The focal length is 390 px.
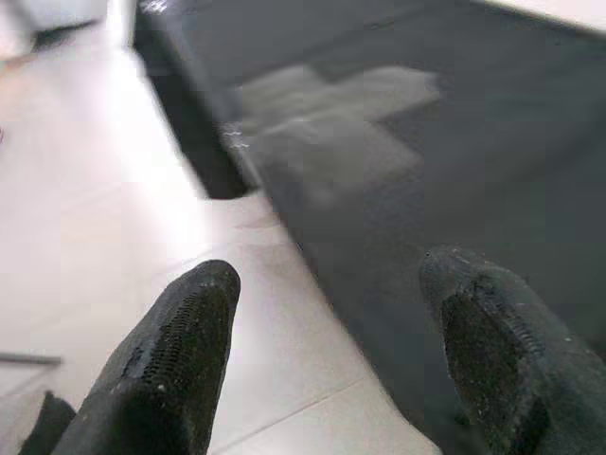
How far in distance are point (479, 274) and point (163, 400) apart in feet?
0.204

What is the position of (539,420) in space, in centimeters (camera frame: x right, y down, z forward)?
(3.5, 2.9, 5.8)

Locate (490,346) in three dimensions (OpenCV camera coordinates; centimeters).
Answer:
(3.3, 2.1, 6.9)

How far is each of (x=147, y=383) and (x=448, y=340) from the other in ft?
0.202

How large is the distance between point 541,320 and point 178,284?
2.77 inches

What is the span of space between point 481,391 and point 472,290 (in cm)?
1.9

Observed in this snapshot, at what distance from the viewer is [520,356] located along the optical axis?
0.062 metres

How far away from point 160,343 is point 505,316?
0.060 metres

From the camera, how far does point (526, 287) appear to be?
2.86 inches

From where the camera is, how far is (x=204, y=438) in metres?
0.068

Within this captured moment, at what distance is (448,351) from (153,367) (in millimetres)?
61

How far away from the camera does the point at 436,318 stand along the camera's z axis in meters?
0.091

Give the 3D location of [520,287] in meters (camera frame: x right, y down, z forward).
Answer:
(0.040, 0.012, 0.072)

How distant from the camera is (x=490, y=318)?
0.227 ft

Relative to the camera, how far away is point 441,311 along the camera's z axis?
87 mm

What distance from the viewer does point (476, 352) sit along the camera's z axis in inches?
2.90

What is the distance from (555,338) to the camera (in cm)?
6.2

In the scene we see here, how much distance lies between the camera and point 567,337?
2.45 inches
